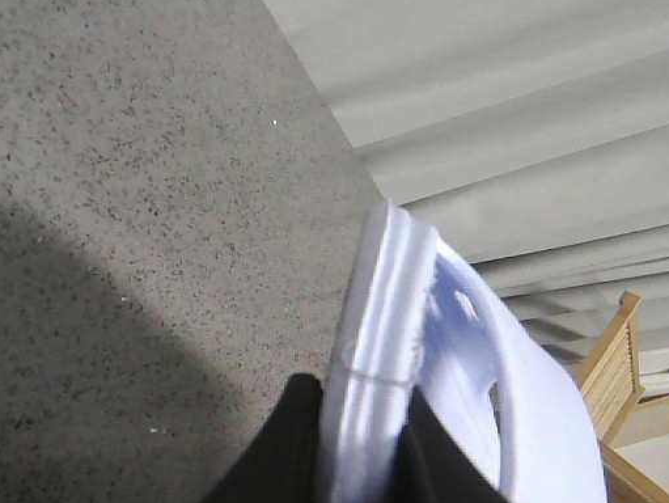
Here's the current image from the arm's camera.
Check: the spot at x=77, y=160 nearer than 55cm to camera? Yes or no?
yes

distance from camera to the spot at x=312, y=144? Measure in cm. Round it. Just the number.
58

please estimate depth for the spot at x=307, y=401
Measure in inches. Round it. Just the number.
4

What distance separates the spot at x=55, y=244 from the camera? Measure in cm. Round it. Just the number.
27

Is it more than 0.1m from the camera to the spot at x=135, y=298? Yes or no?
yes

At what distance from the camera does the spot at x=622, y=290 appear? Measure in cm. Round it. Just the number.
103

